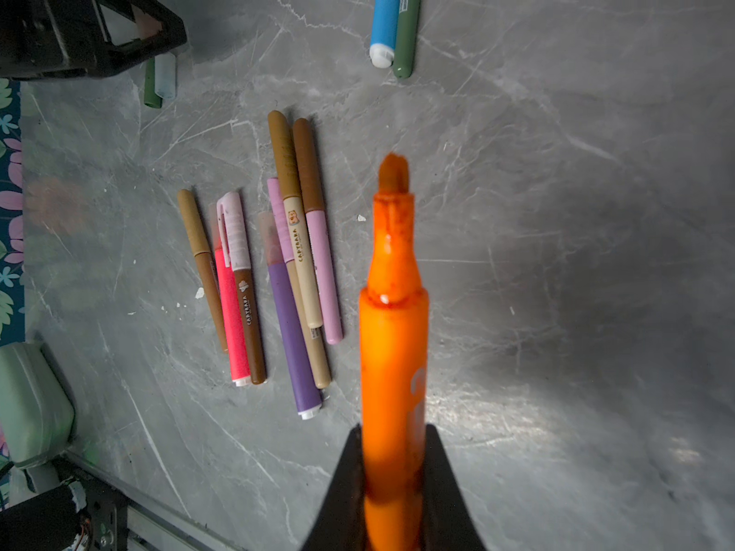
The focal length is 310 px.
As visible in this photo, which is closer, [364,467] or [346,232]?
[364,467]

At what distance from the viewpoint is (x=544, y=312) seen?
5.51 inches

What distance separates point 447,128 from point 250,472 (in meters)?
0.27

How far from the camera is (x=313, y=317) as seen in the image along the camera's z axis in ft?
0.65

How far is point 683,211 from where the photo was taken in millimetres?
112

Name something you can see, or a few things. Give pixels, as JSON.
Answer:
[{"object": "uncapped orange marker", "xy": [393, 334]}]

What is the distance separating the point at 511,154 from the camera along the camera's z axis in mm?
145

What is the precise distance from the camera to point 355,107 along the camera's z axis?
7.59 inches

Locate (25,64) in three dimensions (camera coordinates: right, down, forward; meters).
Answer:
(-0.180, -0.104, 0.175)

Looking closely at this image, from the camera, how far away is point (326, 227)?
20.7cm

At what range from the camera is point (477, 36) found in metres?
0.15

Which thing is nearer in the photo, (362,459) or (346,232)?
(362,459)

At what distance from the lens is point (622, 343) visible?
125 millimetres

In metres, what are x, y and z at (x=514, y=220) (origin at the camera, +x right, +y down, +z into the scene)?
(0.072, -0.025, 0.146)

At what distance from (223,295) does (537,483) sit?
228 millimetres

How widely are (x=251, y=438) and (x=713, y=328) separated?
0.927ft

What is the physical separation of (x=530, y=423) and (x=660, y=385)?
0.05 m

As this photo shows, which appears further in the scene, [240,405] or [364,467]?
[240,405]
